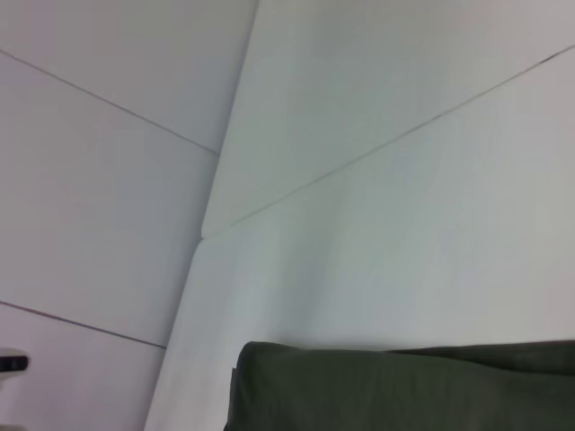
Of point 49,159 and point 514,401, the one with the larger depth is point 49,159.
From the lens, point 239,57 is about 118 cm away.
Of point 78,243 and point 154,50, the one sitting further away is point 154,50.
